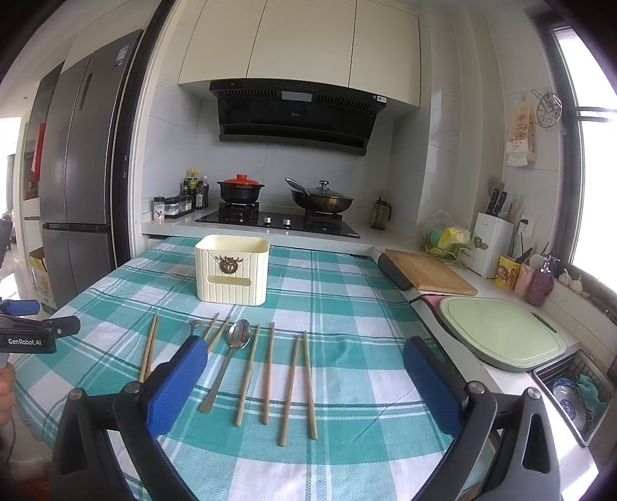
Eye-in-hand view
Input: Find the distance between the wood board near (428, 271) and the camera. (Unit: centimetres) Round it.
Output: 65 cm.
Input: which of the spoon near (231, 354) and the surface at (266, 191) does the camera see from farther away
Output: The surface at (266, 191).
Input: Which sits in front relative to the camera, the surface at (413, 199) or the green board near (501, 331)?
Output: The green board near (501, 331).
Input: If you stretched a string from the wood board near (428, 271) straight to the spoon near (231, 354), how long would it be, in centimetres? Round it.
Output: 59 cm.
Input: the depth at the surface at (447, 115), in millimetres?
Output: 819 mm.
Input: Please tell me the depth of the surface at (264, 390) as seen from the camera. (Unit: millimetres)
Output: 304 mm.
